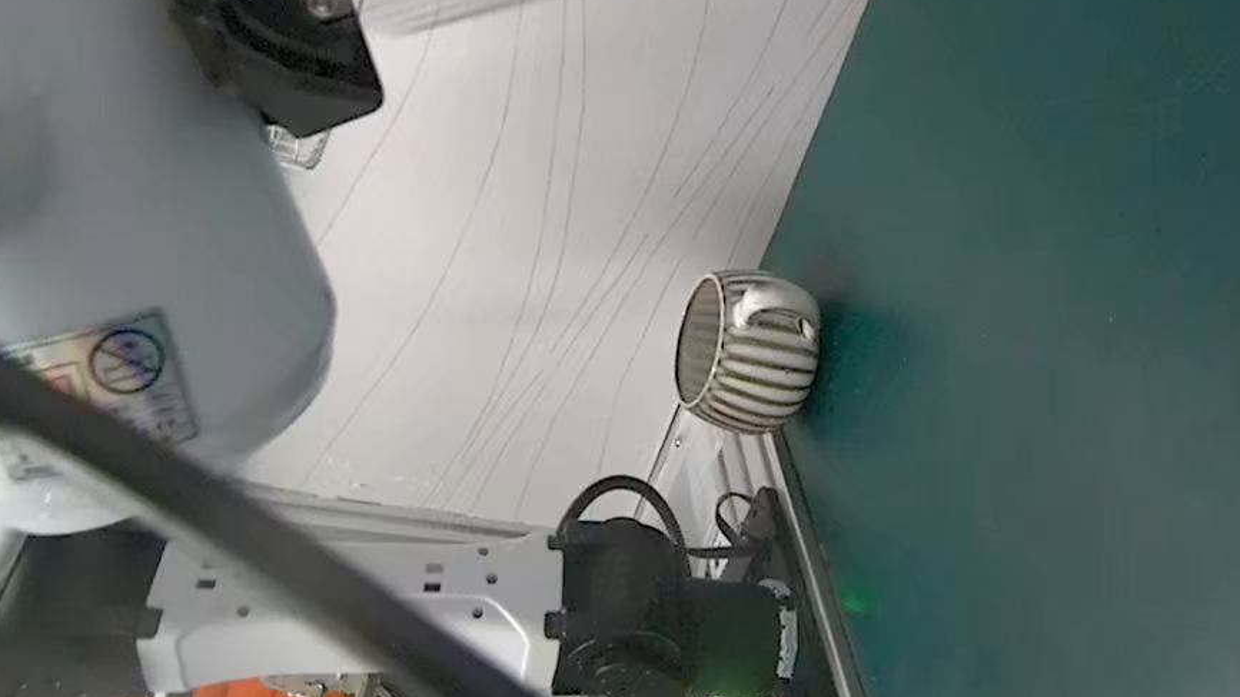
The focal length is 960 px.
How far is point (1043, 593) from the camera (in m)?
0.394
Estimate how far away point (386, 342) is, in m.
0.792
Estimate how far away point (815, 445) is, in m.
0.604
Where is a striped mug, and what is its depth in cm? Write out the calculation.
Pixel: (750, 327)
Edge pixels: (736, 431), (759, 272)
Size in pixels = sqrt((759 - 736)^2 + (431 - 272)^2) = 161 px
True size ≈ 9.9 cm
Depth = focal length * true size / size in pixels = 960 * 9.9 / 161 = 59.0 cm
